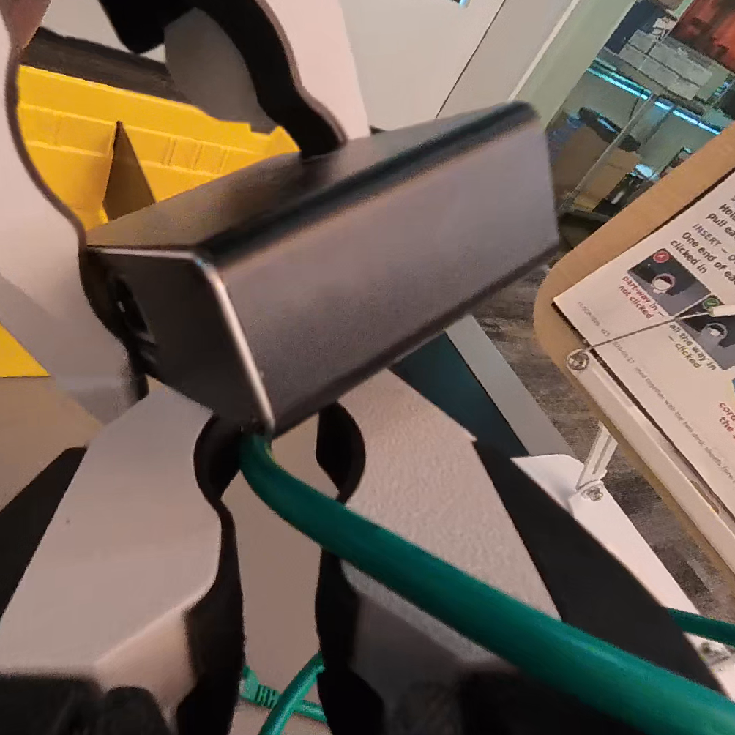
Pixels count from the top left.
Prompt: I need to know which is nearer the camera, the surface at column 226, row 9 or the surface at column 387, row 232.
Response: the surface at column 387, row 232

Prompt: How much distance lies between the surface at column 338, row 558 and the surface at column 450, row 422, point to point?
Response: roughly 3.8 cm

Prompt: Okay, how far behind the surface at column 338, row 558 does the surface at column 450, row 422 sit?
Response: roughly 3.1 cm

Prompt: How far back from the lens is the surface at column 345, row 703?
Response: roughly 28.3 cm

